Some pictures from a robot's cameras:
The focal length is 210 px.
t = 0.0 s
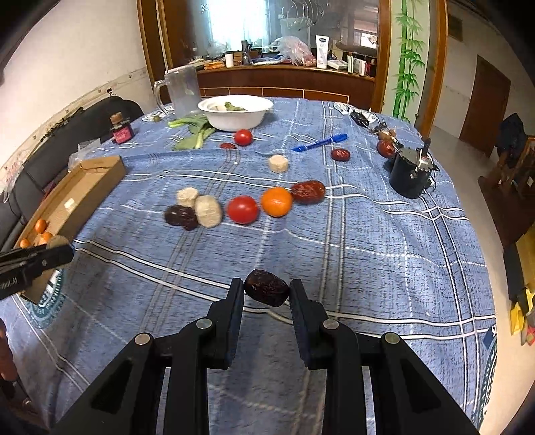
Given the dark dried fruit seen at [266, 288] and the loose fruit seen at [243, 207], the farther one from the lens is the loose fruit.
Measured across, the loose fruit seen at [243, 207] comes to 32 mm.
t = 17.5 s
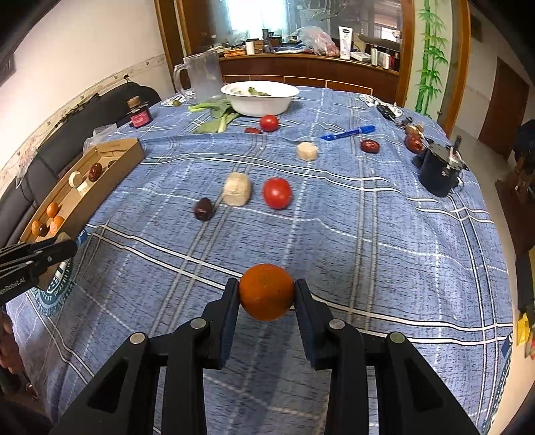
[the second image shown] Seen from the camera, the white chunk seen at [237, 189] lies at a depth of 202 mm.
